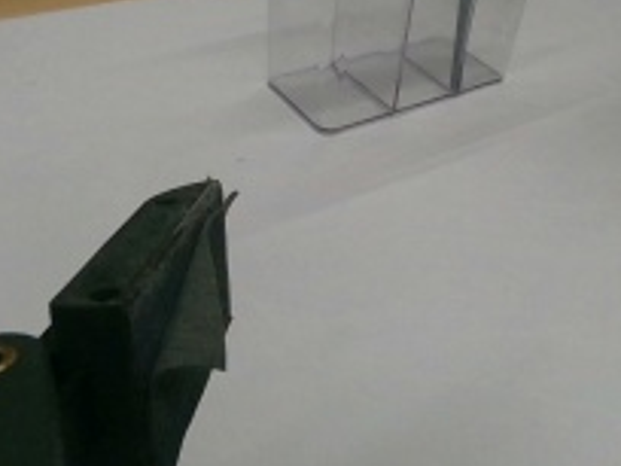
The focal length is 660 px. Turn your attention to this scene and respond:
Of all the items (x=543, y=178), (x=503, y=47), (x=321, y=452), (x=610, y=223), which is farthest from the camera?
(x=503, y=47)

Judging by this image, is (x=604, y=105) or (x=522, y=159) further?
(x=604, y=105)

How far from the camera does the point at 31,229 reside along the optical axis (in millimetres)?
260

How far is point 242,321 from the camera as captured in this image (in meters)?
0.23

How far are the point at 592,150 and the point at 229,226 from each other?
0.19 metres

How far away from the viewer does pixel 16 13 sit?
0.43m

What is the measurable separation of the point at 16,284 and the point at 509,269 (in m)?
0.18

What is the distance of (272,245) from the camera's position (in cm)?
26.2

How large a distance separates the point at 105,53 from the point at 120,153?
9.3 centimetres

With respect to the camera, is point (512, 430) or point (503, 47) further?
point (503, 47)

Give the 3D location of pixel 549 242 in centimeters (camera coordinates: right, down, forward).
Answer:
(10.1, 0.4, 27.2)

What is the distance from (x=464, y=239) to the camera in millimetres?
271

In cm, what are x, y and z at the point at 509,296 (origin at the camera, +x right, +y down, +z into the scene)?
(7.6, 2.4, 24.8)

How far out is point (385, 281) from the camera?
25.1 centimetres

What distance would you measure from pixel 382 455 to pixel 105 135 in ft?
0.63

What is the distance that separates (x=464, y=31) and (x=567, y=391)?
0.19 m

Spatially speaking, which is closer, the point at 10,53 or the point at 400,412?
the point at 400,412

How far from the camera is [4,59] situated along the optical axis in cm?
35.2

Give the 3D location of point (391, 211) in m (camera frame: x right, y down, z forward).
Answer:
(0.035, -0.009, 0.281)

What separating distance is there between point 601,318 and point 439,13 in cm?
15.9

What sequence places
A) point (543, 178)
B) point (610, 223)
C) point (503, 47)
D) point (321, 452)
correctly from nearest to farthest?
point (321, 452), point (610, 223), point (543, 178), point (503, 47)

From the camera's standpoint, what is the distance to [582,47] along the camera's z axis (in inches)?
16.22

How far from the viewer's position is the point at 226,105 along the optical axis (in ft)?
1.09
